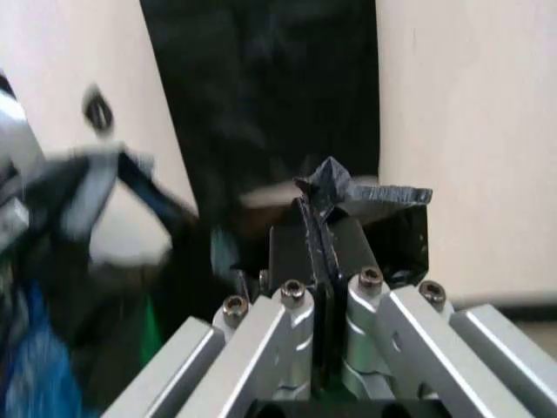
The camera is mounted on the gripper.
- Tell me if the spot at (476, 70) is farther away than the spot at (548, 259). True or false?
= false
- I need the depth offset of the spot at (181, 188) relative to the spot at (486, 120), please. Answer in centimetres. Number only.
= 16.4
- What's the camera depth reading for the spot at (77, 46)? Answer in centimetres. Number only.
= 53.4
- which one is more distant the spot at (154, 127) or the spot at (372, 36)
= spot at (154, 127)
